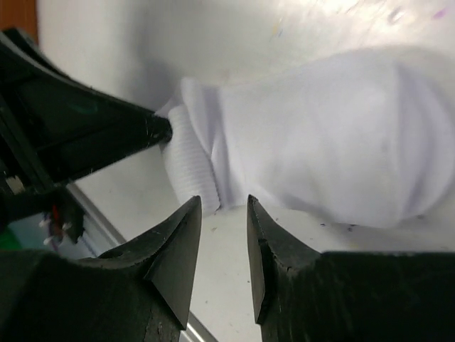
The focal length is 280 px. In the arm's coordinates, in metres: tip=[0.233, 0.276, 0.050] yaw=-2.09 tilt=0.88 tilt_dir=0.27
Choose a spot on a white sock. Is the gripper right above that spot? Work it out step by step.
White sock: pixel (345, 137)
Going straight down, the gripper lands at: (263, 186)
Offset right in the image ≈ 0.046 m
Offset up in the image ≈ 0.036 m
Image right, in the arm's axes = (cos(yaw), sin(yaw)) = (cos(-2.09), sin(-2.09)) = (-0.496, -0.868)
Image up, in the arm's axes = (-sin(yaw), cos(yaw)) = (0.868, -0.496)
Move = offset right × image right + offset up × image up = 0.046 × (-0.496, -0.868) + 0.036 × (0.868, -0.496) = (0.008, -0.058) m
Goal = tip + move = (0.233, 0.276) + (0.008, -0.058) = (0.241, 0.218) m
Distance to move = √(0.008² + (-0.058)²) = 0.059 m
Lined up (within 0.02 m)? 0.059 ≥ 0.02, so no
